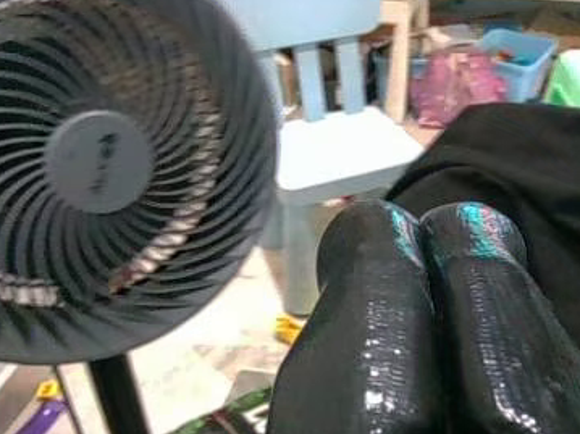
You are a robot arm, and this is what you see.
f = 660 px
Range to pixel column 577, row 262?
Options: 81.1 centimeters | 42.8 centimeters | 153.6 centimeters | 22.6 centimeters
42.8 centimeters
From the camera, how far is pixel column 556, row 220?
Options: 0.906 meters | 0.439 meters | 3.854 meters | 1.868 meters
0.439 meters
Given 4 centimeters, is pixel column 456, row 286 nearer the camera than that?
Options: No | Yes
No
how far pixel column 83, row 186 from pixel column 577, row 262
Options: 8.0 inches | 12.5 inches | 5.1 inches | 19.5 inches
12.5 inches
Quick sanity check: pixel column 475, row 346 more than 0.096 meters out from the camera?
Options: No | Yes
No
